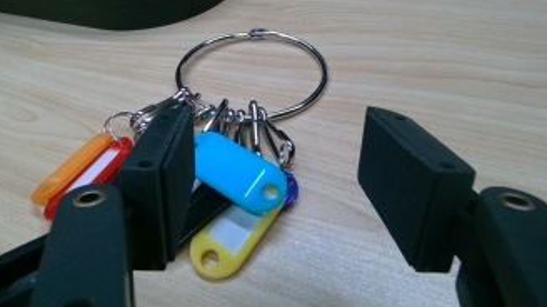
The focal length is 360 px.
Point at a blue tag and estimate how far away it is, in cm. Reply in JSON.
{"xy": [232, 169], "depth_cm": 14.4}
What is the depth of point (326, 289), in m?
0.128
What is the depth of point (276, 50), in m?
0.234
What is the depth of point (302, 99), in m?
0.199
